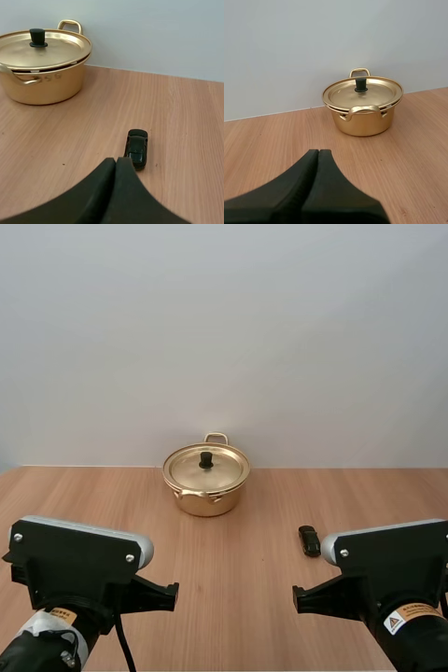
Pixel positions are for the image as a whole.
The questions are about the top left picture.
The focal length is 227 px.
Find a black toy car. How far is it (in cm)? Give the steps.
Position in the image: (136, 148)
Edges: (124, 149), (146, 150)
Apparent span = √((146 − 124)² + (150 − 149)²) = 22 px
True span ≈ 2.7 cm
Distance = focal length × true span ÷ apparent span = 227 × 2.7 ÷ 22 = 27.9 cm
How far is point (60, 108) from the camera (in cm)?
35.9
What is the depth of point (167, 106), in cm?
39.0
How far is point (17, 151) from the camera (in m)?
0.28
